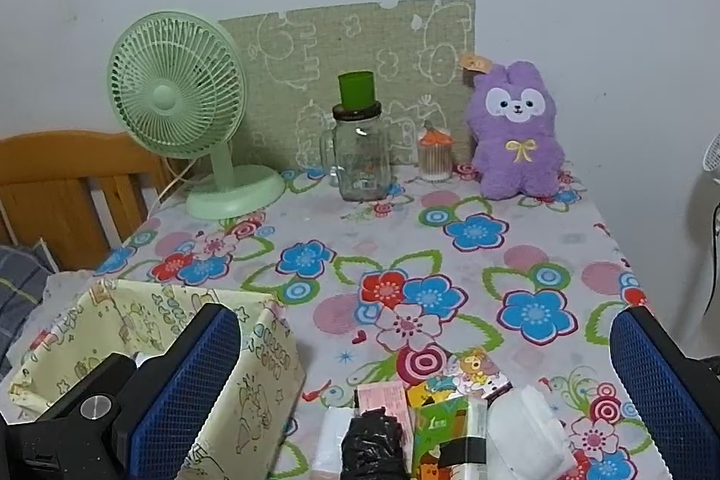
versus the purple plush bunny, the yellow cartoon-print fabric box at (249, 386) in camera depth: closer
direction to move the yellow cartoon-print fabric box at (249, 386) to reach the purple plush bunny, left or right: right
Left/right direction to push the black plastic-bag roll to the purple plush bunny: right.
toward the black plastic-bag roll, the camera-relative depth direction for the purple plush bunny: closer
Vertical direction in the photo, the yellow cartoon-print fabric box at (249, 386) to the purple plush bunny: up.
